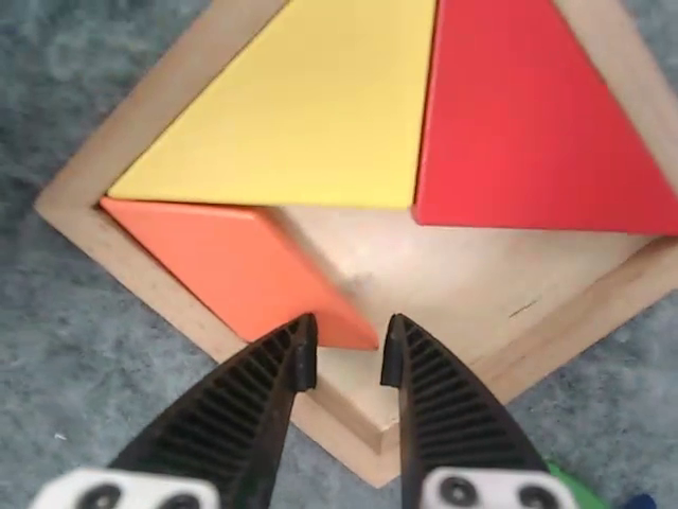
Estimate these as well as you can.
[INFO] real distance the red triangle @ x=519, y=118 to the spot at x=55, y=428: 15.6 centimetres
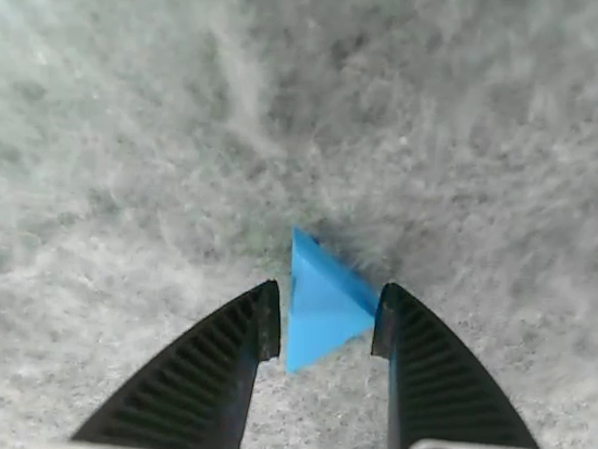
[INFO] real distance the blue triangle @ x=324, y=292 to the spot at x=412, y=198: 3.1 centimetres
